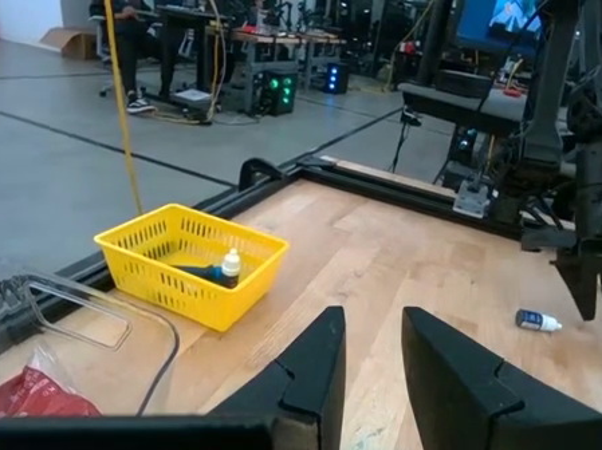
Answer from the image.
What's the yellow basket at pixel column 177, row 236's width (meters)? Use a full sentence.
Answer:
The yellow basket at pixel column 177, row 236 measures 0.158 m across.
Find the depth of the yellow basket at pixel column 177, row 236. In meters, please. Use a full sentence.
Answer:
The camera sees the yellow basket at pixel column 177, row 236 at a depth of 0.489 m.
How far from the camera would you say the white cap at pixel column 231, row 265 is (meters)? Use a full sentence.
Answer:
The white cap at pixel column 231, row 265 sits 0.428 m from the camera.
